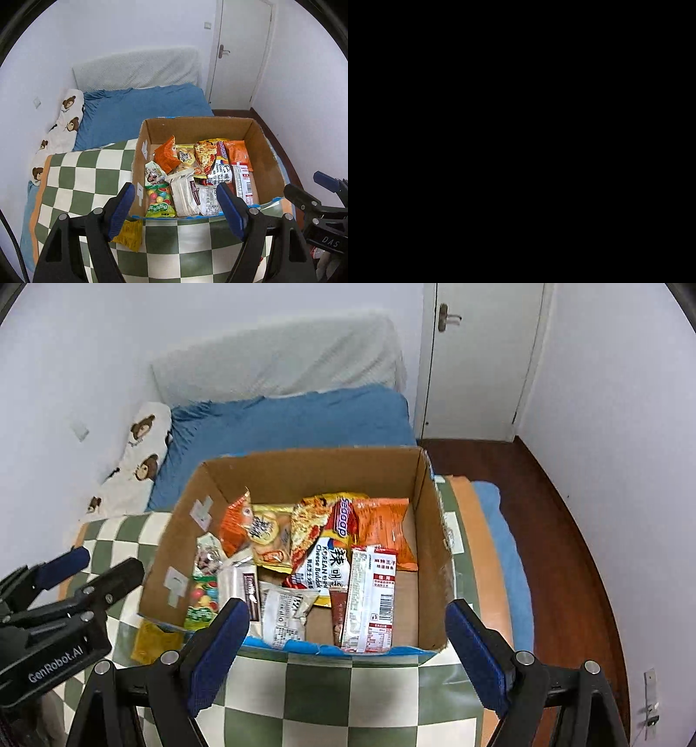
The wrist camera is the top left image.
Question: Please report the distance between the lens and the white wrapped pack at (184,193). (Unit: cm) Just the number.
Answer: 27.3

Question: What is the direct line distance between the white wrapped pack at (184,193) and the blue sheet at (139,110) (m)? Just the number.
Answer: 1.011

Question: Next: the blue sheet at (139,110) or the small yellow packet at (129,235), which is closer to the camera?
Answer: small yellow packet

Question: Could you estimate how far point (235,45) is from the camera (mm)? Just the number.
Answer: 1192

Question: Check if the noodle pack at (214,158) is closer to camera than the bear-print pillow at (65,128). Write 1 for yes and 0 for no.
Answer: 1

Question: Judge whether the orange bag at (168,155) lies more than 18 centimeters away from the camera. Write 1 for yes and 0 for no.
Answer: 1

